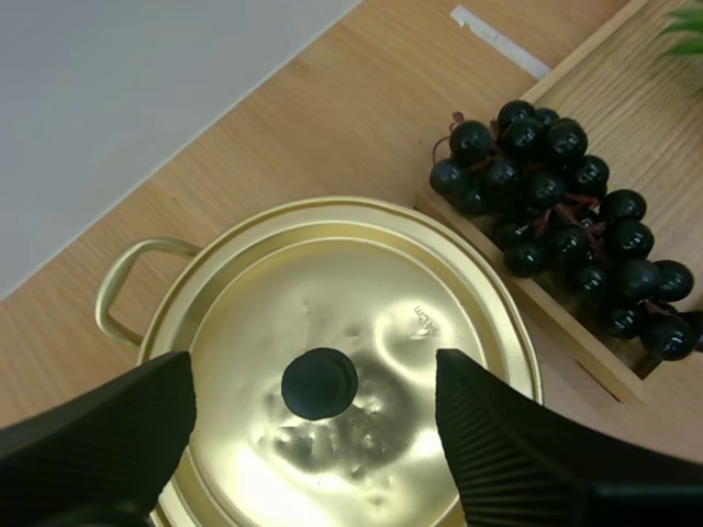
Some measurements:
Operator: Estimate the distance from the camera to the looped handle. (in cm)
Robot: 18.3 cm.
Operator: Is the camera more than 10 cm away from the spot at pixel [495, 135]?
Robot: Yes.
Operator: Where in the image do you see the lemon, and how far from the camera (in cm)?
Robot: Not visible.
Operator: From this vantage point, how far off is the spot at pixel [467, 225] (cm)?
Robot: 23.9 cm.
